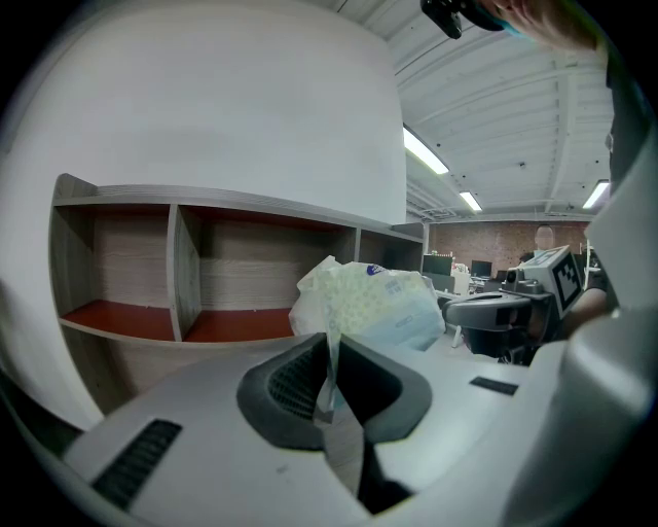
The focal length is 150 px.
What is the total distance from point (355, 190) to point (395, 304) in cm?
41.3

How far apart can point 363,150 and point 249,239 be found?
17.76 inches

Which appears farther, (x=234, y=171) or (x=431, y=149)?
(x=431, y=149)

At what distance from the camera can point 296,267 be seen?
381mm

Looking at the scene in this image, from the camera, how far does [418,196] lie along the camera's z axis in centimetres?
346.5

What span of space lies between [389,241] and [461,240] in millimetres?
5256

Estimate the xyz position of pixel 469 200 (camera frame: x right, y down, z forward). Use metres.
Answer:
(3.038, -1.335, 2.561)

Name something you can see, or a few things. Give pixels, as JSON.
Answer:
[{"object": "pack", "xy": [370, 301]}]

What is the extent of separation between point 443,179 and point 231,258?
12.276 ft

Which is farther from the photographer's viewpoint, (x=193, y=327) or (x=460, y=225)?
(x=460, y=225)

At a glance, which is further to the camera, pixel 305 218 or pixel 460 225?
pixel 460 225

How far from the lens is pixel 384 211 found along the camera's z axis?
509 millimetres

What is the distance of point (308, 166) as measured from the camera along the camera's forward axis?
369 mm

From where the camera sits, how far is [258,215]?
239 millimetres

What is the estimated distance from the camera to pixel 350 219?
41.3 centimetres

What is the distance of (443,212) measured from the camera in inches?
157.63

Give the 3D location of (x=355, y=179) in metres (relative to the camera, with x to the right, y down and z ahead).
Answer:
(0.079, -0.252, 0.441)

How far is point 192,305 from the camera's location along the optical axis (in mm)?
227
